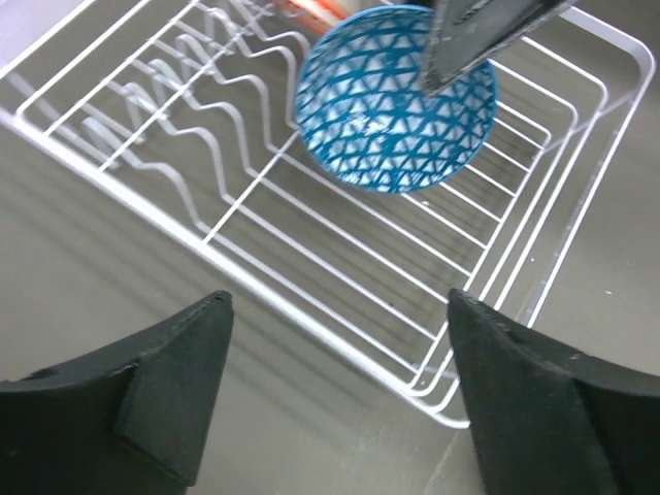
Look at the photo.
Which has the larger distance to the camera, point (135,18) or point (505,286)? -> point (135,18)
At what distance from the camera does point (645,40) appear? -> approximately 446 mm
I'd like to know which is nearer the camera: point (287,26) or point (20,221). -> point (20,221)
